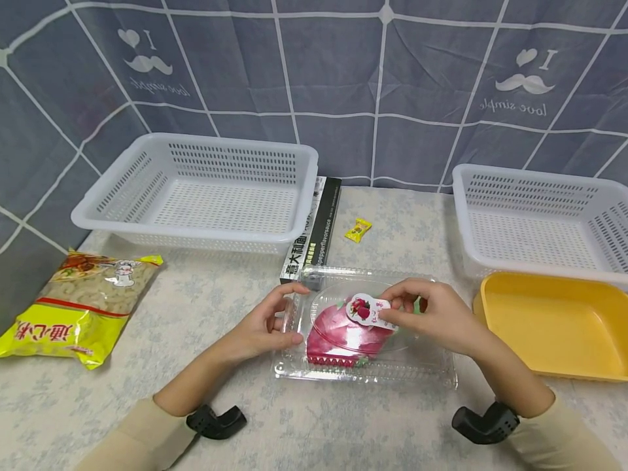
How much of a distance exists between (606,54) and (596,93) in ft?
0.236

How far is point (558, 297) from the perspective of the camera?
0.468m

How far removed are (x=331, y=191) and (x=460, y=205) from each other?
0.823 feet

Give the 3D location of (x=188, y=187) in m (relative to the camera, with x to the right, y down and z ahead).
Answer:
(-0.260, -0.112, 0.681)

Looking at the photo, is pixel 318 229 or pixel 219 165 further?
pixel 219 165

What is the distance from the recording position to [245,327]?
39.7 cm

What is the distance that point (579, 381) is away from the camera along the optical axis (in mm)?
405

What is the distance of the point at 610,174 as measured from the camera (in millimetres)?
544

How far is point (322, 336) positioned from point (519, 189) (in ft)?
1.688

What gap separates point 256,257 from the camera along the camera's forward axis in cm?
57.1

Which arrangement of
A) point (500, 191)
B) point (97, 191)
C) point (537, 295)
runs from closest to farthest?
point (537, 295) → point (97, 191) → point (500, 191)

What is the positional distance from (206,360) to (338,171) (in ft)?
1.538

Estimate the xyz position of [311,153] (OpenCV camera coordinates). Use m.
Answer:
(-0.003, -0.176, 0.600)

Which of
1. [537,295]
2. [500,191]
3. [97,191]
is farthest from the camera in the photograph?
[500,191]

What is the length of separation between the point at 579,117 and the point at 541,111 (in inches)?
2.85

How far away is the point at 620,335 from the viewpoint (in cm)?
43.3

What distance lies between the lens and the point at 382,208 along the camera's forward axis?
64.5 centimetres

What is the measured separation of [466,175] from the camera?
0.586 m

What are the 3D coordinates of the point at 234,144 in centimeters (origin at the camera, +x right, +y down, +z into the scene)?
(-15.6, -20.3, 63.9)

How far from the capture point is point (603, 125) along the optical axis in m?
0.493

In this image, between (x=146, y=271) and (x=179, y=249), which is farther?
(x=179, y=249)

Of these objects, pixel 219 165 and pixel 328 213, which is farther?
pixel 219 165

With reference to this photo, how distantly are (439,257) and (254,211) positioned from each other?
37.6 centimetres
